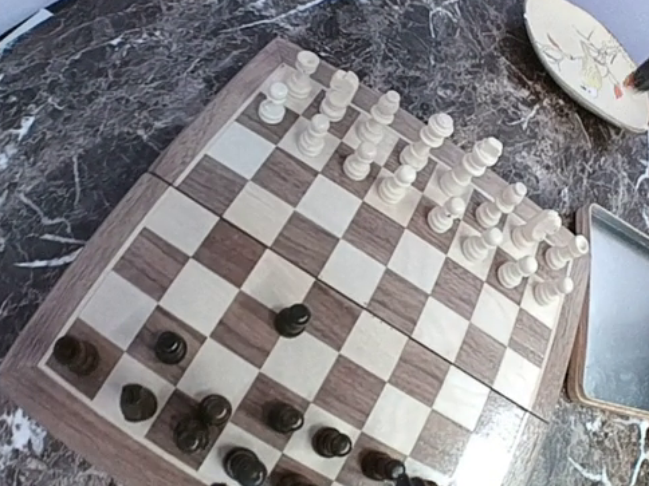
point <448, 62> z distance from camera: 385 mm
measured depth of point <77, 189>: 254 mm
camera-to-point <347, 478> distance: 213 mm
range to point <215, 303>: 228 mm
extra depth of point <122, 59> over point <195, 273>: 66 mm
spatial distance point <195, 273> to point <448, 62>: 297 mm
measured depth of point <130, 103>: 285 mm
